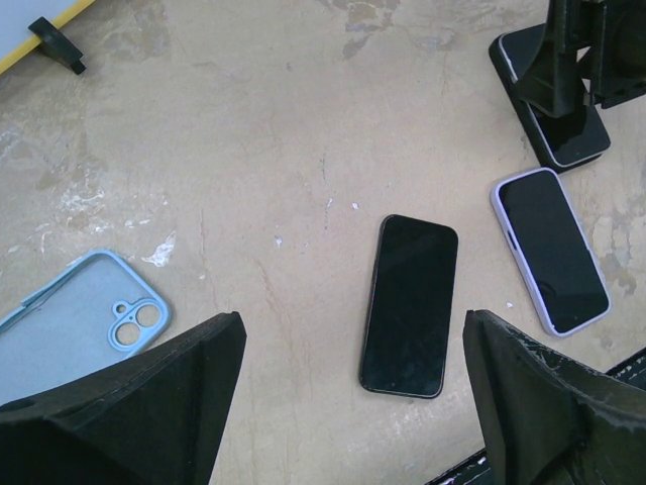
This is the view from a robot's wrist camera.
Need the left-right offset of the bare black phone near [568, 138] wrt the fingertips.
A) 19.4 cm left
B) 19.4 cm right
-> B
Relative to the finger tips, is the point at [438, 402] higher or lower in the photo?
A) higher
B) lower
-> B
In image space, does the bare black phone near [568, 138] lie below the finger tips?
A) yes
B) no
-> B
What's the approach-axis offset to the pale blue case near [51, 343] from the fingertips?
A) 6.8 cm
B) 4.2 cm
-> A
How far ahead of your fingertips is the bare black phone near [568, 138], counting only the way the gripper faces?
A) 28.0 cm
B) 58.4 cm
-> A
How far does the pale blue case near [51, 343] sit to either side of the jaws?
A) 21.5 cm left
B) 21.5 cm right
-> A
